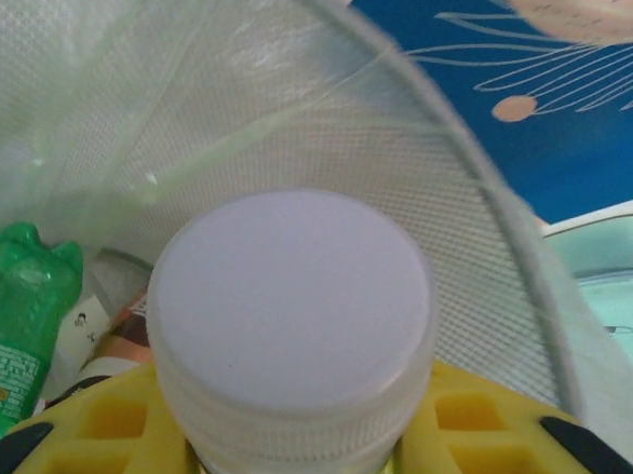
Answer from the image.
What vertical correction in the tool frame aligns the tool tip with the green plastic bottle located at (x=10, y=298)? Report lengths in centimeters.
down by 5.3cm
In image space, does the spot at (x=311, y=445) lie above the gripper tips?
no
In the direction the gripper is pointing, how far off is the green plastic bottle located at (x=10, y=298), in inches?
3.9in
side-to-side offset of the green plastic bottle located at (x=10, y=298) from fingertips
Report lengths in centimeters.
left by 13.9cm
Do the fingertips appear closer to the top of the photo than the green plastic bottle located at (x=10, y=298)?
no
